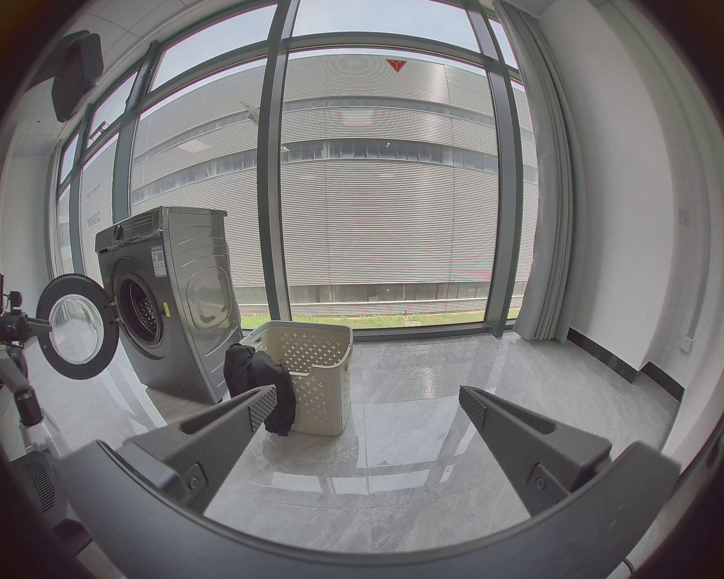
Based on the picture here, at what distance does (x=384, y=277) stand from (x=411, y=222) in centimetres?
37.2

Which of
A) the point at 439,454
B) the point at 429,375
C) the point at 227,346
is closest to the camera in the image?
the point at 439,454

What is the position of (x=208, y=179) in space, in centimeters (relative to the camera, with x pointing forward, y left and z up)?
(94.7, 97.8, 69.8)

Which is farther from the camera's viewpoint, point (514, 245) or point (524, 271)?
point (524, 271)

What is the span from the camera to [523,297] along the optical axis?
1.12 m

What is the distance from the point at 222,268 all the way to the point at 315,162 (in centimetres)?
75.5

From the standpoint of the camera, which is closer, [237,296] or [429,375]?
[429,375]

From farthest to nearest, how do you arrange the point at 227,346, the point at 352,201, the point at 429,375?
the point at 352,201 → the point at 429,375 → the point at 227,346

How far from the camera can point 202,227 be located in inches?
25.49

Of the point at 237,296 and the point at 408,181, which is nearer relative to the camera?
the point at 408,181

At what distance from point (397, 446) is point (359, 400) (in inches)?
10.39

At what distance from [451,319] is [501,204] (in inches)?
34.47

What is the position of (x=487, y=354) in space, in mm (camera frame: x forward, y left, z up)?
(1051, -773, -402)

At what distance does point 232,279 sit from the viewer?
1.15 meters

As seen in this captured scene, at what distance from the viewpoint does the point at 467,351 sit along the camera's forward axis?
109.4 cm

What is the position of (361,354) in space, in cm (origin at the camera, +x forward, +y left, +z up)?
(112.7, 0.4, -38.6)

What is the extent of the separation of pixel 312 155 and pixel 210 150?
70.8 centimetres

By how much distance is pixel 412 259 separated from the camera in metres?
1.19

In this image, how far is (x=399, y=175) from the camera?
1028mm

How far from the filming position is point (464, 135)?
0.96 meters

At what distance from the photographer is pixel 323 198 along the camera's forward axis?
3.432 feet

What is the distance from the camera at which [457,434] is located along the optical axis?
0.58m

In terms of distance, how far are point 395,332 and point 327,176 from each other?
1.06 m
